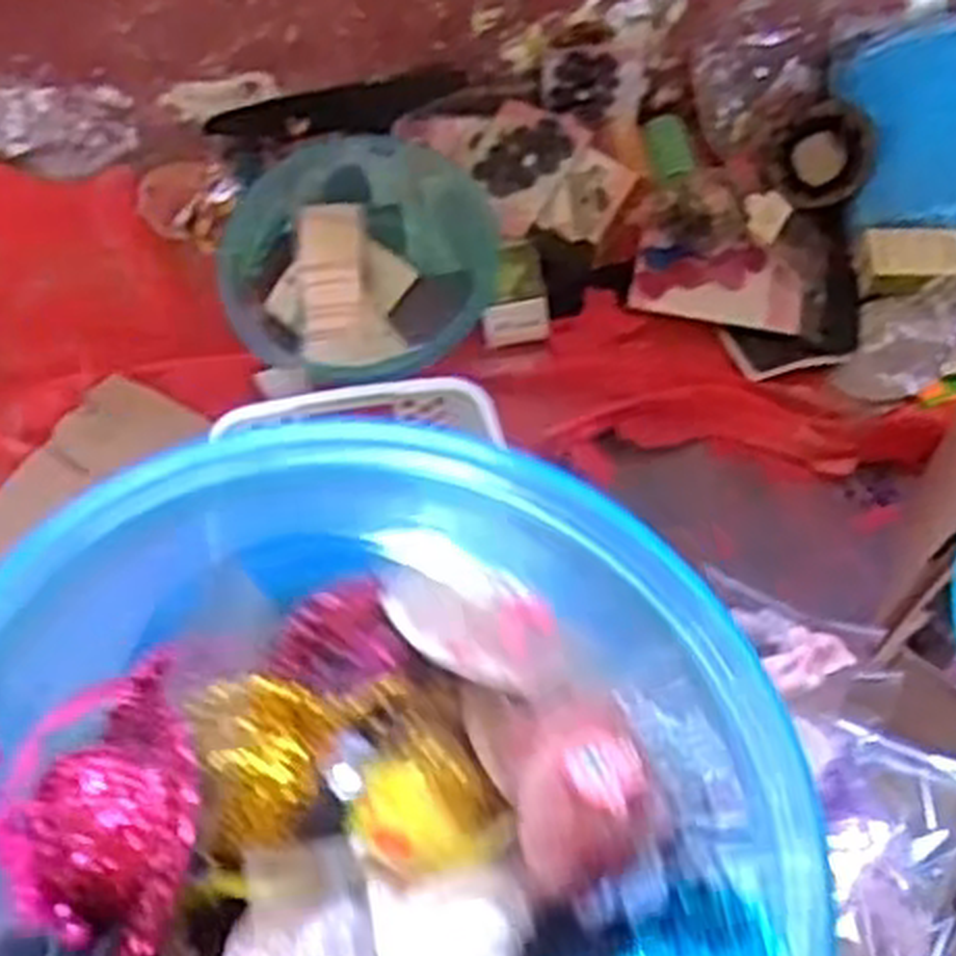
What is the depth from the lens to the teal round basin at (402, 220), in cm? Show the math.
Opposite edges: (215, 259), (500, 259)
Actual size across the view ≈ 24.3 cm
Size in pixels = 500 - 215 = 285 px
Focal length ≈ 1200 px
Distance from the camera = focal length · actual size / size in pixels = 1200 · 24.3 / 285 = 102.3 cm
